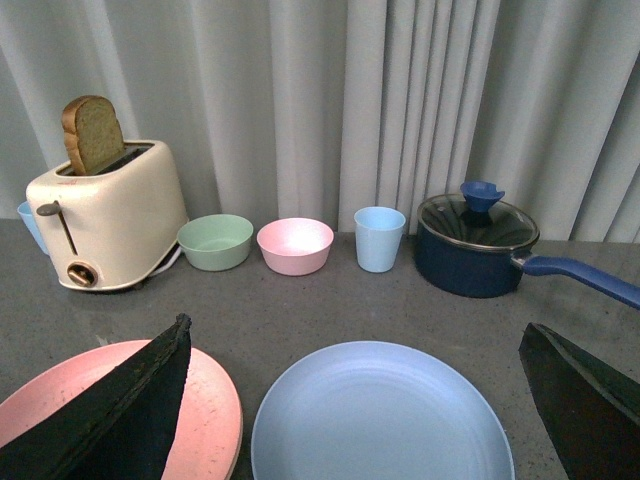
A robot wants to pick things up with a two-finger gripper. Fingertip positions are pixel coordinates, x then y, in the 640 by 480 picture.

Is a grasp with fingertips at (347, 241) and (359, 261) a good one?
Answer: No

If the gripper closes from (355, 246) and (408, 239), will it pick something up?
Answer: Yes

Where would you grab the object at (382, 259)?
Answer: [[347, 240], [405, 249]]

